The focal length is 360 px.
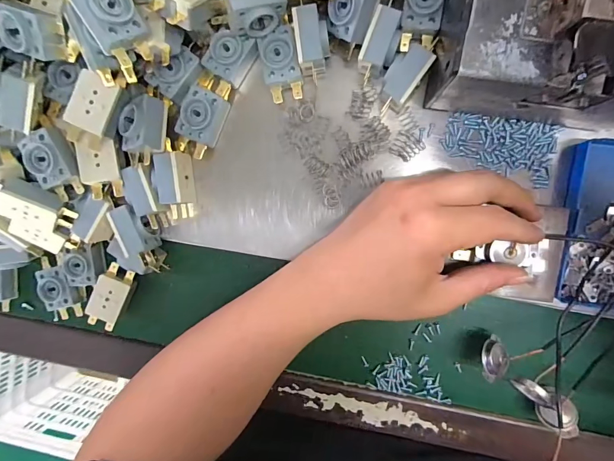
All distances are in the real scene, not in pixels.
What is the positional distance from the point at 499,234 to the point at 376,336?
5.67 inches

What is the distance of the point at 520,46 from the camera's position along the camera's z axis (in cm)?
18.0

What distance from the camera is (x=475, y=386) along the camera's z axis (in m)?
0.30

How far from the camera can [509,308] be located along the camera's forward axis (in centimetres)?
28.5

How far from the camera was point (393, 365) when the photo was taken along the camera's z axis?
1.000 feet

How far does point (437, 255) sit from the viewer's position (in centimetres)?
19.6

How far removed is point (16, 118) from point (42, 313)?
0.609ft

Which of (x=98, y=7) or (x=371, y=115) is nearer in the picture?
(x=98, y=7)

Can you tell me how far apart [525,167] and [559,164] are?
27mm

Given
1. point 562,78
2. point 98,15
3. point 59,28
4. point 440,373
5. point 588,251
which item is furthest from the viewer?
point 440,373

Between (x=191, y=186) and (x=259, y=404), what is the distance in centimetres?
18.2

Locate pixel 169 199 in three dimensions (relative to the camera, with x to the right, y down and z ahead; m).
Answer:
(-0.100, -0.023, 0.268)

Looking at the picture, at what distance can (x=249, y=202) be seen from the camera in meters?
0.28

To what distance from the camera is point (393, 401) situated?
0.31 metres

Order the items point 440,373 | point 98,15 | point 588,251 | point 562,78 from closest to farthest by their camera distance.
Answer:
1. point 562,78
2. point 98,15
3. point 588,251
4. point 440,373

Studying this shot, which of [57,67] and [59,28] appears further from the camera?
[57,67]

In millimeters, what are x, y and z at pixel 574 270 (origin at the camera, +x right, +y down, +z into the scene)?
(191, 29, 254)

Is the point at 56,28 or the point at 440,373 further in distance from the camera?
the point at 440,373

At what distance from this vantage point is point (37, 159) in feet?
0.82

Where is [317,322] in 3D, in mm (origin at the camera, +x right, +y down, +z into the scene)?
(7, 59, 231)

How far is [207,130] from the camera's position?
10.46 inches

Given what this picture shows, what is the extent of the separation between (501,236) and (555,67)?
0.09m

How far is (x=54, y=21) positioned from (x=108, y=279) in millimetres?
187
